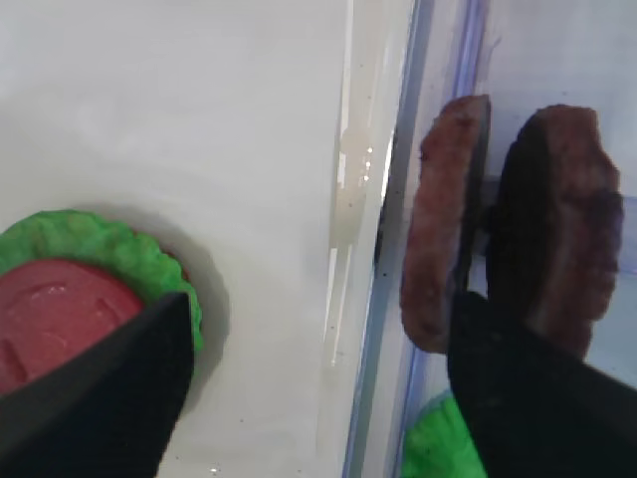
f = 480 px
The point at column 106, row 103 is how far from the camera, in millimetres? Leave out the unit. -> 231
Which object has the greater depth, the point at column 387, row 158 or the point at column 526, row 258? -> point at column 387, row 158
How far does the point at column 413, row 384 lie from the point of view of this shot, in millimetres? Leave out the unit. -> 235
